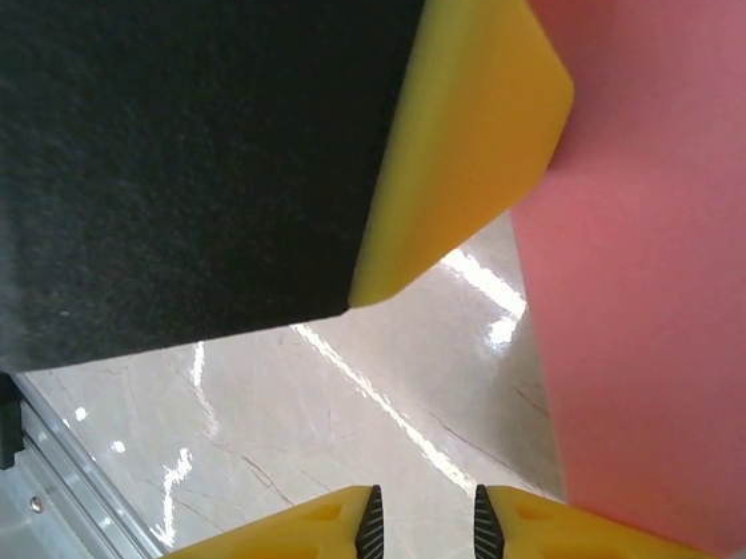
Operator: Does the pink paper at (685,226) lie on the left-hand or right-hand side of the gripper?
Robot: Right
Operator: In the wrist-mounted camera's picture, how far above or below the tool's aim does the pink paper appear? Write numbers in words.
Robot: Up: five centimetres
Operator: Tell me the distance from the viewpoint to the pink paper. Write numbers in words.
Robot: Seven centimetres
